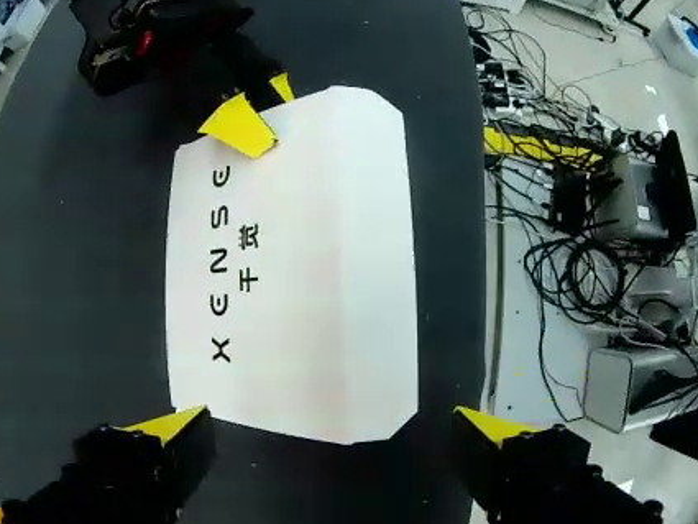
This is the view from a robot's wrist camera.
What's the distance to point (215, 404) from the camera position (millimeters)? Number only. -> 188
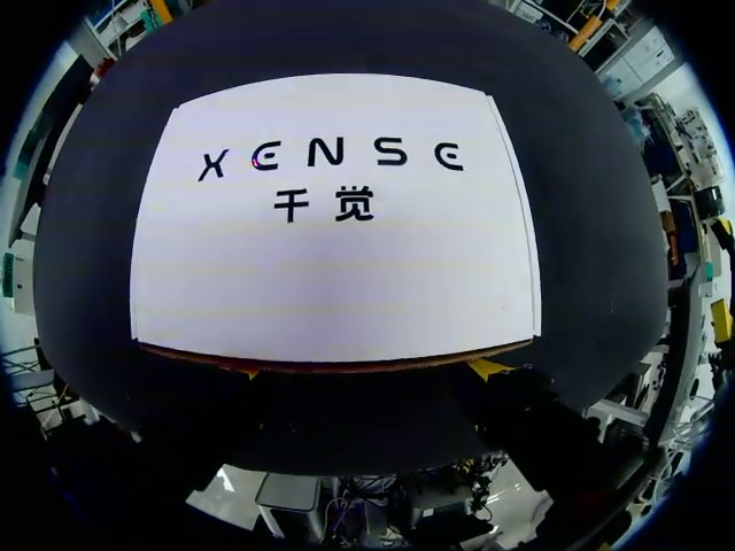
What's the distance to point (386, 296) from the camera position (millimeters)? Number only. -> 82
